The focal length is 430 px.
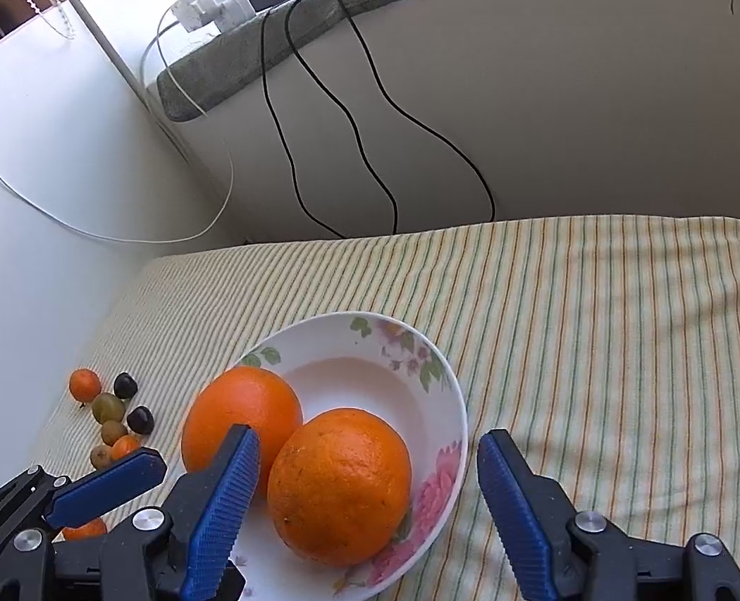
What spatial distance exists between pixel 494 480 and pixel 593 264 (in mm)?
203

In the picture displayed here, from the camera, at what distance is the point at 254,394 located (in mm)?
216

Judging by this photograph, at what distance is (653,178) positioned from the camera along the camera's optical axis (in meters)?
0.376

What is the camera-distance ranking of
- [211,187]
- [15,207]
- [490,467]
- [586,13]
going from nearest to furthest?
[490,467]
[586,13]
[15,207]
[211,187]

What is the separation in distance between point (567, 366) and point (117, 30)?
25.15 inches

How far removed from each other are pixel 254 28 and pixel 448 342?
39.7cm

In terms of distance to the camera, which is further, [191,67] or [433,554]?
[191,67]

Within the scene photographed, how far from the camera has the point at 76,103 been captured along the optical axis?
416 mm

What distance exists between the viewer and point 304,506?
159 millimetres

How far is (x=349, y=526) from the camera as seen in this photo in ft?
0.513

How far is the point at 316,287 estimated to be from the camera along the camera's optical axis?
0.351m

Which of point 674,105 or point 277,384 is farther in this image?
point 674,105

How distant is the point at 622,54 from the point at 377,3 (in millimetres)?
236

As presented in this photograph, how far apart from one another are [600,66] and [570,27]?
0.154 feet

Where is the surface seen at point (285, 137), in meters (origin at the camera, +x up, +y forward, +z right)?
(0.207, 0.508, -0.106)

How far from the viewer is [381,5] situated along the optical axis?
1.117 feet

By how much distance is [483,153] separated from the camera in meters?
0.442

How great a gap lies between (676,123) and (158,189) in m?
0.656

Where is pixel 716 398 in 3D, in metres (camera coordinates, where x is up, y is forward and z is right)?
(-0.048, 0.165, 0.181)

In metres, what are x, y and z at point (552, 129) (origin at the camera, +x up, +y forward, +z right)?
(0.176, 0.388, 0.187)

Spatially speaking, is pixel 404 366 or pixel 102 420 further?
pixel 102 420

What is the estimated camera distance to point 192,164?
59.9 centimetres

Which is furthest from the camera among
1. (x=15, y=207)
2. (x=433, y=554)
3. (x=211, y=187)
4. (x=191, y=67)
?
(x=211, y=187)
